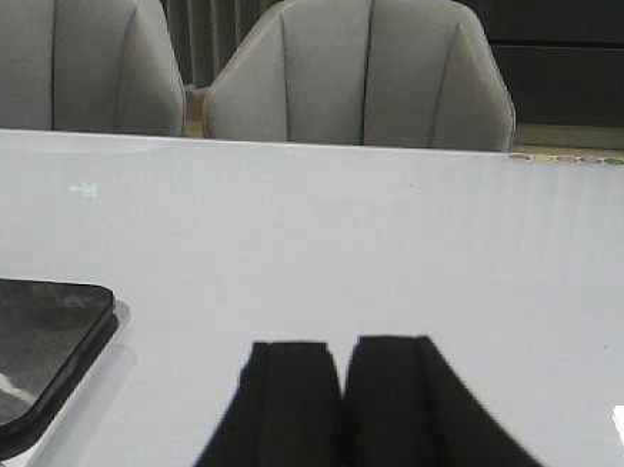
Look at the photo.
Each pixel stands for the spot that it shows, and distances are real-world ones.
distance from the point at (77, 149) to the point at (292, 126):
0.398 metres
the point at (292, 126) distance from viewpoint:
1.163 metres
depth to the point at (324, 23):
1.142 metres
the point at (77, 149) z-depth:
0.865 metres
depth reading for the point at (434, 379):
0.104 metres
